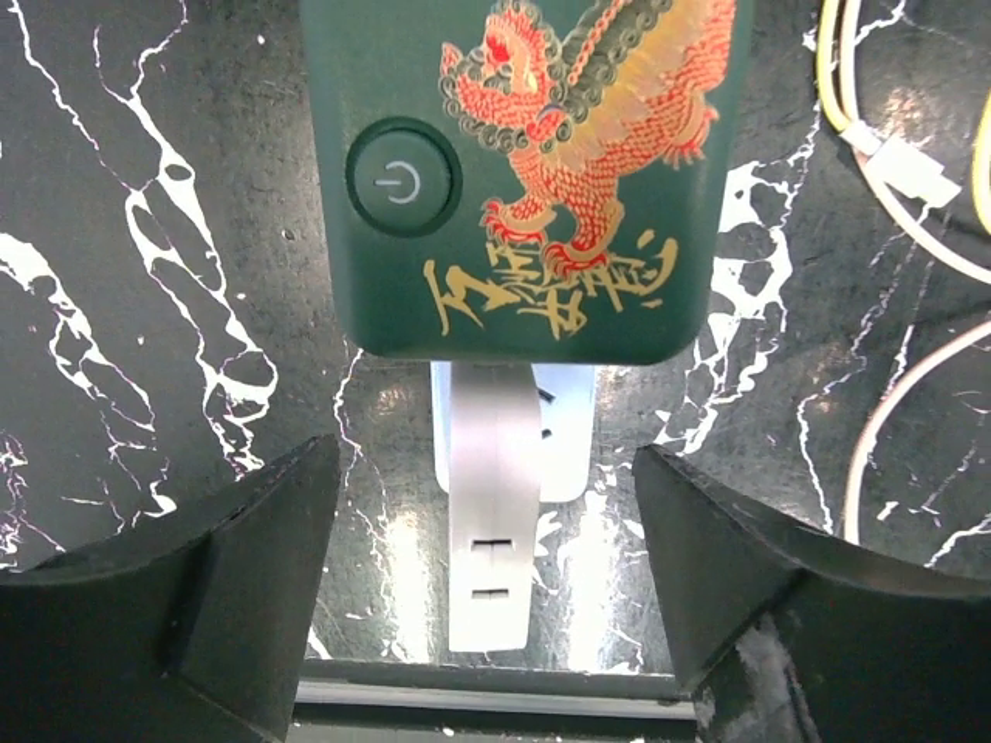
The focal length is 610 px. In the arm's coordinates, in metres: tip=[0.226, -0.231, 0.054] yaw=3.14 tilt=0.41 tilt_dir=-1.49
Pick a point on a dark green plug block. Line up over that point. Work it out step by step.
Dark green plug block: pixel (524, 155)
Where the gripper would land: (489, 455)
Gap right in the picture ≈ 0.006 m
Gap up in the picture ≈ 0.075 m
Picture right, in the arm's axes = (cos(yaw), sin(yaw)) = (cos(3.14), sin(3.14)) = (-1.000, 0.002)
Picture up, in the arm's axes = (-sin(yaw), cos(yaw)) = (-0.002, -1.000)
Move = gap right * picture right + gap up * picture up = 0.006 * (-1.000, 0.002) + 0.075 * (-0.002, -1.000) = (-0.006, -0.075) m
Target = tip + move = (0.226, -0.231) + (-0.006, -0.075) = (0.220, -0.306) m
Length of the move = sqrt((-0.006)^2 + (-0.075)^2) = 0.075 m
Already lined up (within 0.02 m)? 0.075 >= 0.02, so no
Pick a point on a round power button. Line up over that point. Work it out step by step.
Round power button: pixel (400, 178)
Where the gripper would land: (489, 455)
Gap right in the picture ≈ -0.010 m
Gap up in the picture ≈ 0.072 m
Picture right, in the arm's axes = (cos(yaw), sin(yaw)) = (cos(3.14), sin(3.14)) = (-1.000, 0.002)
Picture up, in the arm's axes = (-sin(yaw), cos(yaw)) = (-0.002, -1.000)
Move = gap right * picture right + gap up * picture up = -0.010 * (-1.000, 0.002) + 0.072 * (-0.002, -1.000) = (0.010, -0.072) m
Target = tip + move = (0.226, -0.231) + (0.010, -0.072) = (0.236, -0.303) m
Length of the move = sqrt(0.010^2 + (-0.072)^2) = 0.073 m
Already lined up (within 0.02 m)? 0.073 >= 0.02, so no
